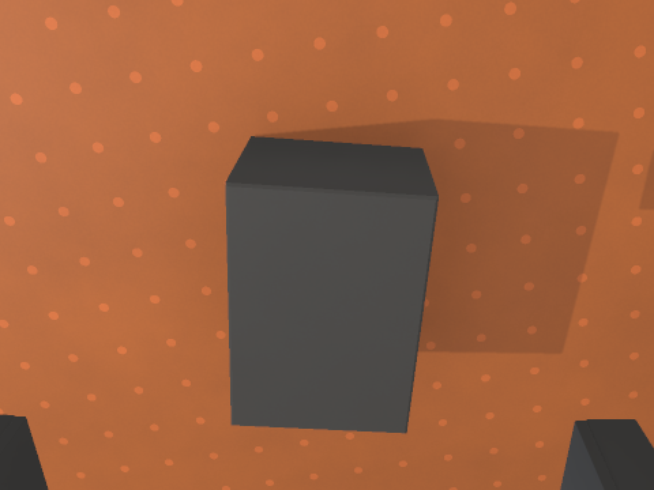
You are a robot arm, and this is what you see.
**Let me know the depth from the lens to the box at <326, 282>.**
169 millimetres

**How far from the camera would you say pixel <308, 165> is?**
175 millimetres

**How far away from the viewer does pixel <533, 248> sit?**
211 millimetres

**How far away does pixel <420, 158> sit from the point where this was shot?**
187 millimetres

